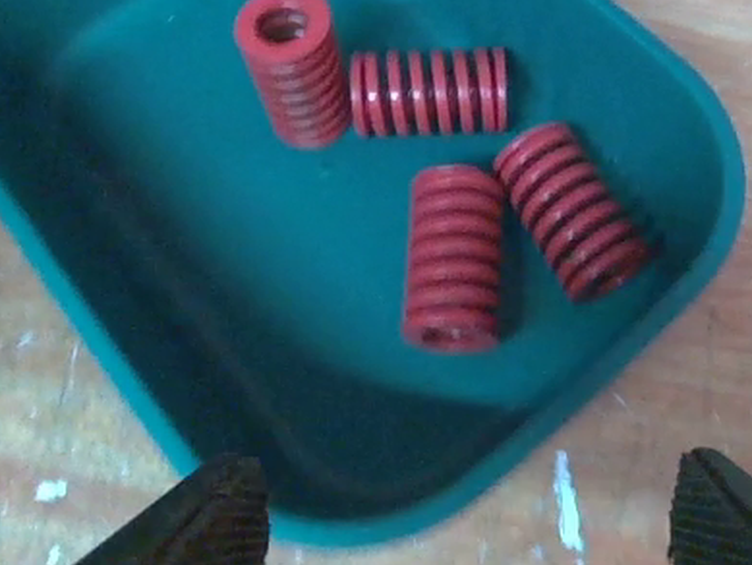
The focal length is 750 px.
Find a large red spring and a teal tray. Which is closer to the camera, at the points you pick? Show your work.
Large red spring: at (588, 240), depth ≈ 22.1 cm
Teal tray: at (223, 262), depth ≈ 25.1 cm
Depths: 22.1 < 25.1
Answer: large red spring
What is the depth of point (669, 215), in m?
0.233
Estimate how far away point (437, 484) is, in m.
0.219
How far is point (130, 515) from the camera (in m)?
0.222
